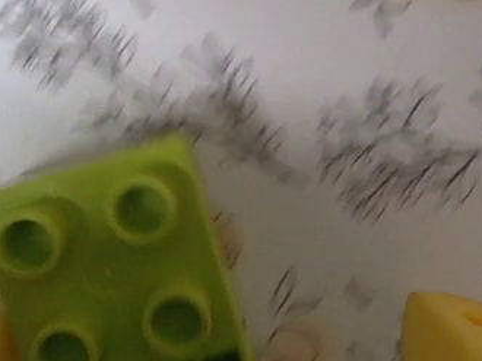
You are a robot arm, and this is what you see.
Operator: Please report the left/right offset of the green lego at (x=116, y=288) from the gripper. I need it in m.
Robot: Probably 0.015 meters left.
